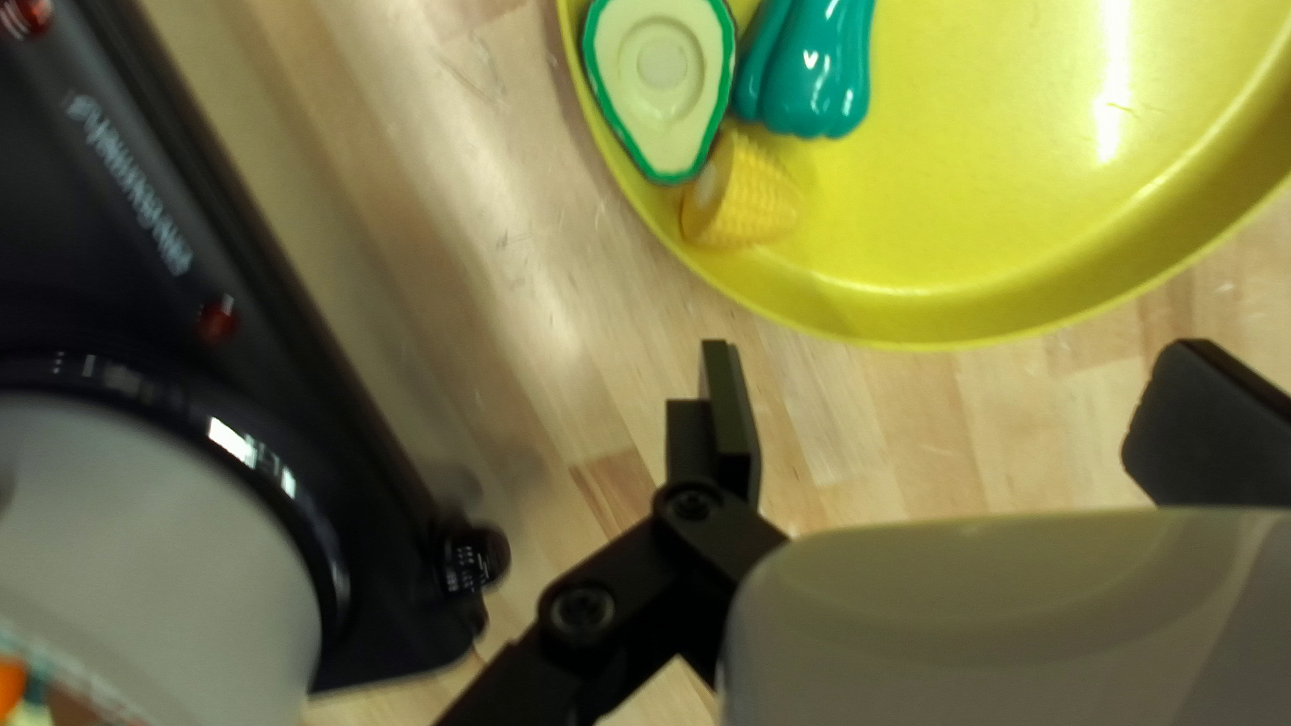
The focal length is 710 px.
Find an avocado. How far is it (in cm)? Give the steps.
Position in the image: (656, 41)
Endpoints: (593, 92), (729, 92)
Apparent size = 729 - 593 = 136 px
Real size: about 4.4 cm
Depth = focal length * real size / apparent size = 710 * 4.4 / 136 = 23.0 cm
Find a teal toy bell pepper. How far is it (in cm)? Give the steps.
Position in the image: (804, 64)
Endpoints: (740, 63), (869, 70)
Apparent size = sqrt((869 - 740)^2 + (70 - 63)^2) = 129 px
Real size: about 4.0 cm
Depth = focal length * real size / apparent size = 710 * 4.0 / 129 = 22.0 cm
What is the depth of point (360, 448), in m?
0.277
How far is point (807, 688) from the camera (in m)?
0.064
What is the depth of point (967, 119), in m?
0.247
